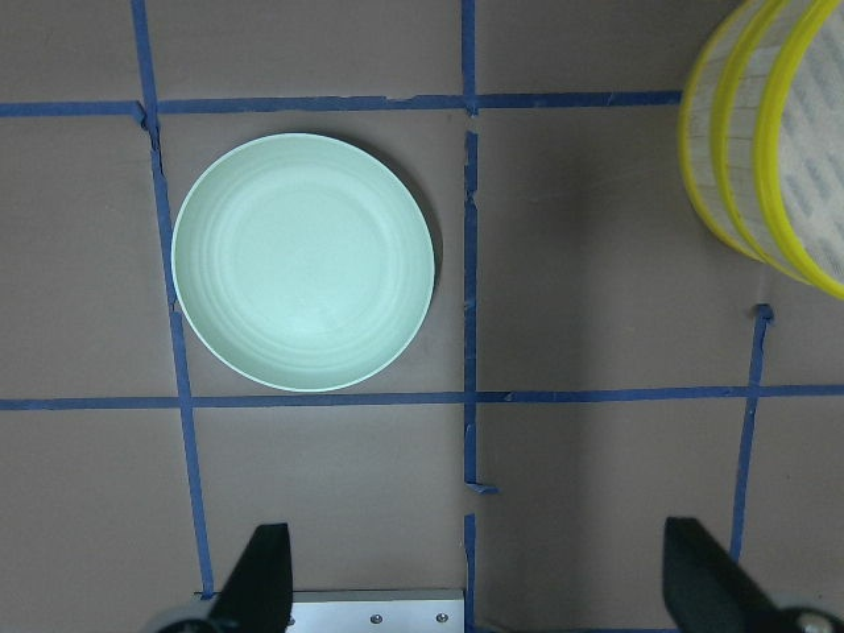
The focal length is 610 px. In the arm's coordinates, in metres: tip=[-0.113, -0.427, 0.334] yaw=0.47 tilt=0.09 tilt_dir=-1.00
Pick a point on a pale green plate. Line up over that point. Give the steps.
Pale green plate: at (305, 263)
Where the gripper would land: (438, 301)
Offset right in the picture ≈ -0.107 m
Offset up in the picture ≈ 0.035 m
Picture right, in the arm's axes = (cos(yaw), sin(yaw)) = (cos(0.47), sin(0.47)) = (0.892, 0.453)
Picture up, in the arm's axes = (-sin(yaw), cos(yaw)) = (-0.453, 0.892)
Move = offset right × picture right + offset up × picture up = -0.107 × (0.892, 0.453) + 0.035 × (-0.453, 0.892) = (-0.111, -0.017) m
Target = tip + move = (-0.113, -0.427) + (-0.111, -0.017) = (-0.224, -0.444) m
Distance to move = √((-0.111)² + (-0.017)²) = 0.112 m
Lined up already (within 0.02 m)? 0.112 ≥ 0.02, so no
